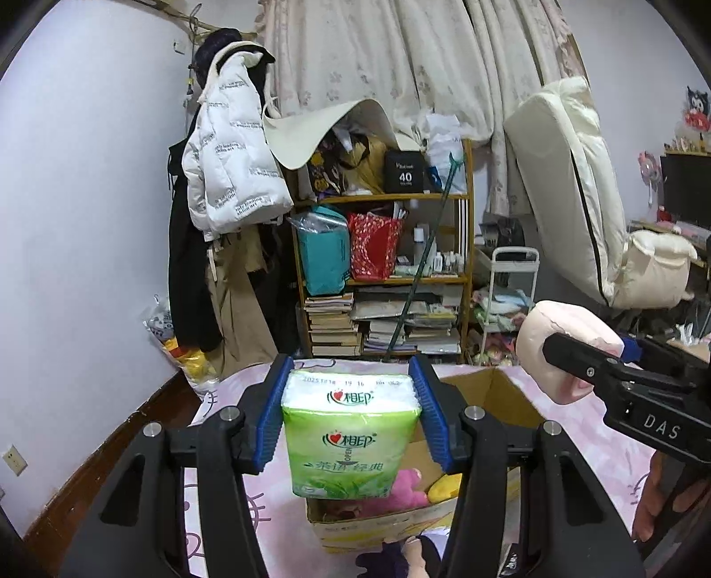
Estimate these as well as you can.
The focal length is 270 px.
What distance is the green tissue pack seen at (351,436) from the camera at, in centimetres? Approximately 9.3 centimetres.
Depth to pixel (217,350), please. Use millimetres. Approximately 1001 millimetres.
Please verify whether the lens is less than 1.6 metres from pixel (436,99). Yes.
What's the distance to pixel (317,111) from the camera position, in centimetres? Approximately 88.5 centimetres.
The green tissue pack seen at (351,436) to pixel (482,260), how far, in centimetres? Approximately 98.9 centimetres.
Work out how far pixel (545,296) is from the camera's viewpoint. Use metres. Approximately 1.241 metres.
